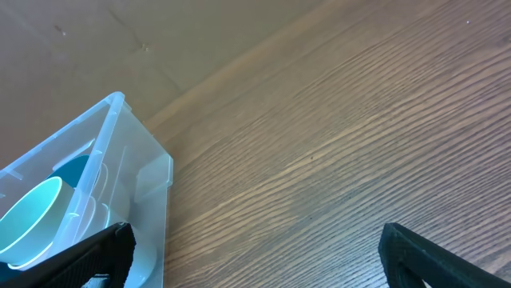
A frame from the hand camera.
Input: Is my hand nearer to the container at 124,181 or to the light blue cup at 37,230?
Output: the light blue cup
